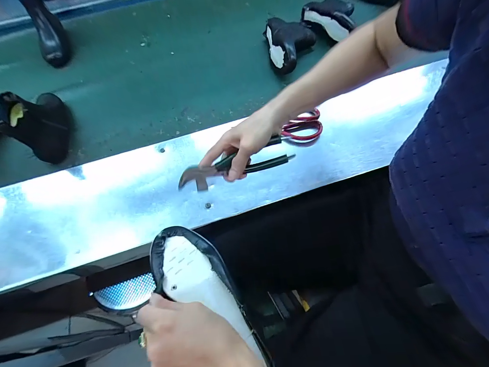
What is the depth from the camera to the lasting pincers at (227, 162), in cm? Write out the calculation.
Edges: (179, 190), (282, 155)
Physical span parallel to the image plane ≈ 17.7 cm
Apparent span = √((282 − 179)² + (190 − 155)²) = 109 px
Focal length ≈ 220 px
Distance = focal length × physical span / apparent span = 220 × 17.7 / 109 = 35.7 cm
